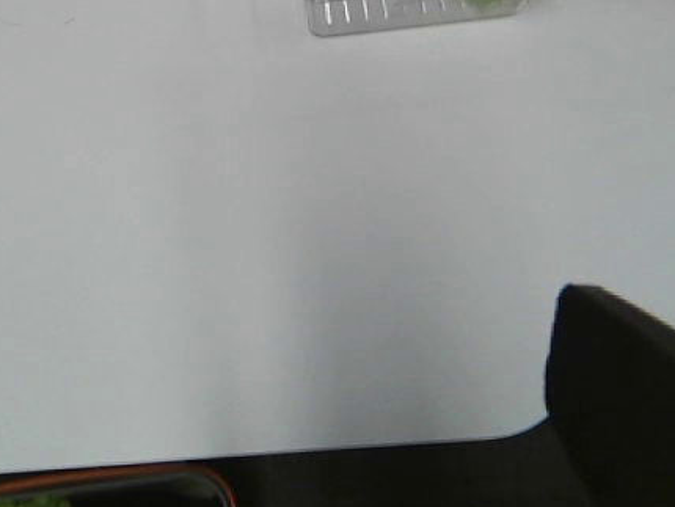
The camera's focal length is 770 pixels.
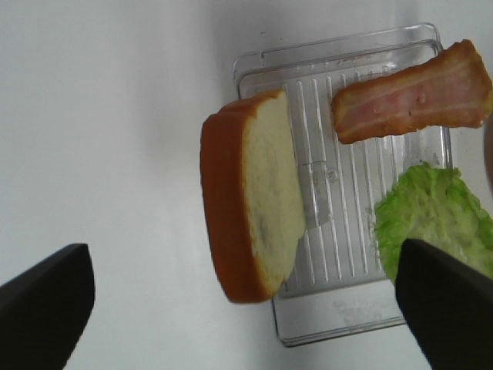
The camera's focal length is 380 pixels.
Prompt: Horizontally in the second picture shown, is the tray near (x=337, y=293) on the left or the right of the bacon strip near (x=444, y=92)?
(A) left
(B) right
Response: (A)

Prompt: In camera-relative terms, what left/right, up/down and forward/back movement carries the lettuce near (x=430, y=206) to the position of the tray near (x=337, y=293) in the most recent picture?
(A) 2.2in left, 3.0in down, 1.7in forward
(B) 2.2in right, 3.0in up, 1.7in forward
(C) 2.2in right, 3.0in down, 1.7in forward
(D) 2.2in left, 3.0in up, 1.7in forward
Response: (A)

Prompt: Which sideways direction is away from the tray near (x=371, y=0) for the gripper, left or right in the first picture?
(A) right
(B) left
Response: (B)

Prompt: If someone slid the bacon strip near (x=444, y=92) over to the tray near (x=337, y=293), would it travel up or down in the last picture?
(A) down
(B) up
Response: (A)

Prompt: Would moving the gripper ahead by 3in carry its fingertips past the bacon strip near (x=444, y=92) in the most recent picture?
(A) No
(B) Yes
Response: (A)

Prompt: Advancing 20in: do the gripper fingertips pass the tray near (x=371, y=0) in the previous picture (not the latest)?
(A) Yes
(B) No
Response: (A)

